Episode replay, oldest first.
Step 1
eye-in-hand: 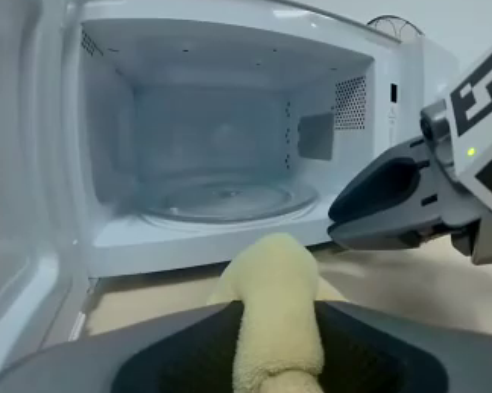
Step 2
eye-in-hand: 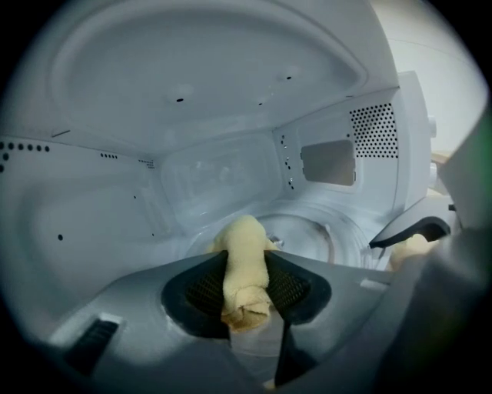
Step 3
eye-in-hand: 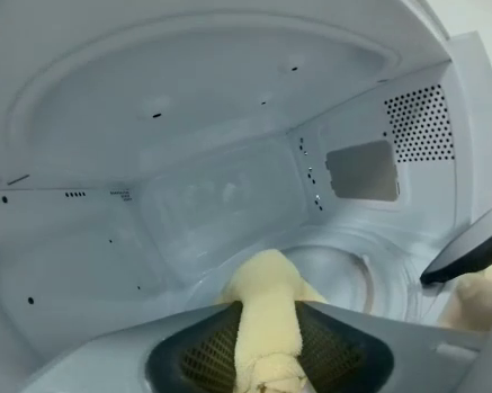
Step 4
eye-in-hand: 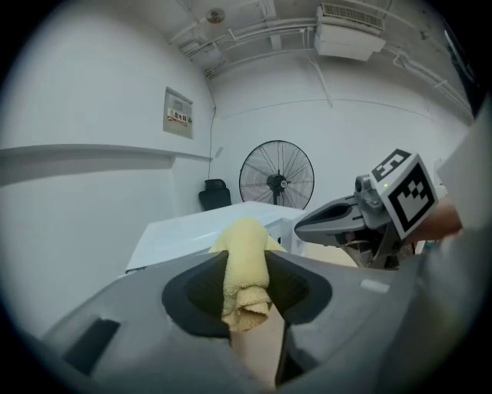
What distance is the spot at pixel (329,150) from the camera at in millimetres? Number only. 1318
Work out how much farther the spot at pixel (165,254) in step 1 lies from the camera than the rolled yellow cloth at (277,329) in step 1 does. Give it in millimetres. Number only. 112
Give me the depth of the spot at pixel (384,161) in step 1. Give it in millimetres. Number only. 190
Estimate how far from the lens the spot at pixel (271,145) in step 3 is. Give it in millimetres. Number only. 296
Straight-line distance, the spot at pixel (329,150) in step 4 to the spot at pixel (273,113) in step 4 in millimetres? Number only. 948
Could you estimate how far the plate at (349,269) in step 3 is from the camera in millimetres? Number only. 152
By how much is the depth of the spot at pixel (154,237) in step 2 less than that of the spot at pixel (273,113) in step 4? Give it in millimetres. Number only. 1309
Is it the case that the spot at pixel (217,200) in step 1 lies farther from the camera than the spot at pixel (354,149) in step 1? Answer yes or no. Yes.
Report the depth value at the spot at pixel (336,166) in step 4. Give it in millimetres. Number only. 1323
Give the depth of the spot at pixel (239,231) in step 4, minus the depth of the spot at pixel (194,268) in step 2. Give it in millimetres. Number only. 37
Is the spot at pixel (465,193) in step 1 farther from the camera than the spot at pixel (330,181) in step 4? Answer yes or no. No.
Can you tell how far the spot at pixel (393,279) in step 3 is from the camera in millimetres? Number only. 109
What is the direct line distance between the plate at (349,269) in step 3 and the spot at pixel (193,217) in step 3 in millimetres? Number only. 233
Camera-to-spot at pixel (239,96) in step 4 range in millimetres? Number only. 1531
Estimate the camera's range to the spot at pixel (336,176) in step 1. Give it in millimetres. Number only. 301
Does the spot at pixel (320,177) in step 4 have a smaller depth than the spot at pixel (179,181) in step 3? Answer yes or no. No.
